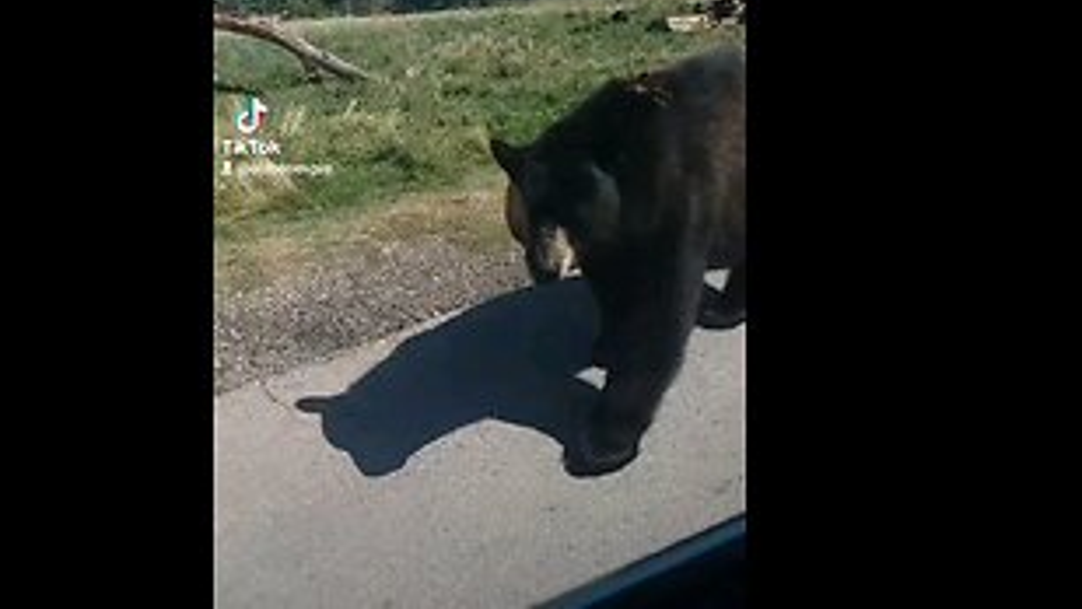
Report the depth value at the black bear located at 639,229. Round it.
334 centimetres

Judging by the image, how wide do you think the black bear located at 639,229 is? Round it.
51 centimetres

